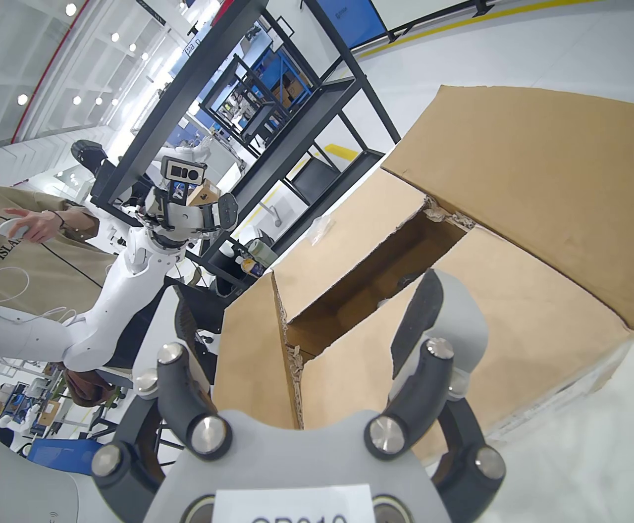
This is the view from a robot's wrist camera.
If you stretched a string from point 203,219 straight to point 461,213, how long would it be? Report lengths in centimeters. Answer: 37.1 centimetres
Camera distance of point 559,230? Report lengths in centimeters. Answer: 14.3 centimetres
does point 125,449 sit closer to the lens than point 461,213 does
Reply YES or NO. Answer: YES
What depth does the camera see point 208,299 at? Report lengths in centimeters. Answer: 96.9 centimetres
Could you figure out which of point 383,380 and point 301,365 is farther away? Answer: point 301,365
